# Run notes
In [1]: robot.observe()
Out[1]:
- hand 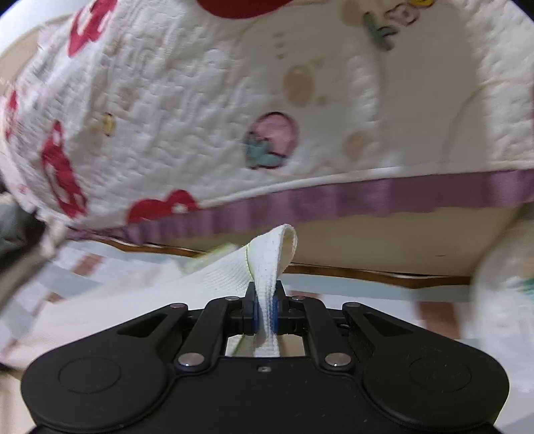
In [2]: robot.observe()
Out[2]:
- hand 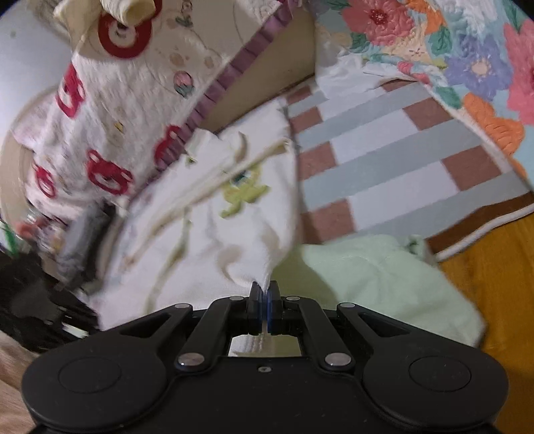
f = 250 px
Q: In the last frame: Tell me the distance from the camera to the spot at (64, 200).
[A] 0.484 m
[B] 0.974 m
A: B
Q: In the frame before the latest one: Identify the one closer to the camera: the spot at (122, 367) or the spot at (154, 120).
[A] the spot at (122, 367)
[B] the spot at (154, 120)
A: A
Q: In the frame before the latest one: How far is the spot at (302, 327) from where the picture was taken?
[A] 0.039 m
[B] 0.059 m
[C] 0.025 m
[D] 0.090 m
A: D
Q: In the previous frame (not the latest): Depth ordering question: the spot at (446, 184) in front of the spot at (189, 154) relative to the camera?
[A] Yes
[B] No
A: A
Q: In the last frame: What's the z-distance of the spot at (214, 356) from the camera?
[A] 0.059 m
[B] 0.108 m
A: A
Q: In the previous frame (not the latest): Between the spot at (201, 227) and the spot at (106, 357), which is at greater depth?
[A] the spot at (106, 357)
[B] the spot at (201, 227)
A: B
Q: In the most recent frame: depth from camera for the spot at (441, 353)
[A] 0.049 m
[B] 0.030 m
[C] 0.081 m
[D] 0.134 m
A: A
